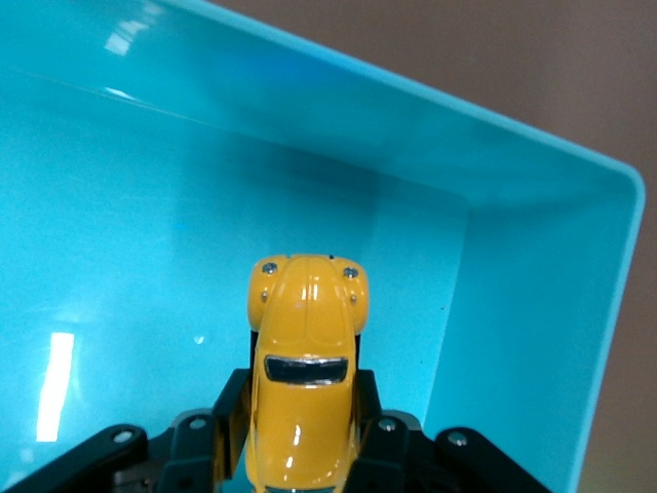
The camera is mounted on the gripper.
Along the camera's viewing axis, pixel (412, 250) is 248 millimeters out.
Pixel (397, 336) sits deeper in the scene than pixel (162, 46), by 121 millimeters.
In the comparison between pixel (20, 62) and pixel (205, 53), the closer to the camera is pixel (205, 53).
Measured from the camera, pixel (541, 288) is 202 millimeters away.
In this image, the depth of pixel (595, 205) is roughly 183 millimeters.
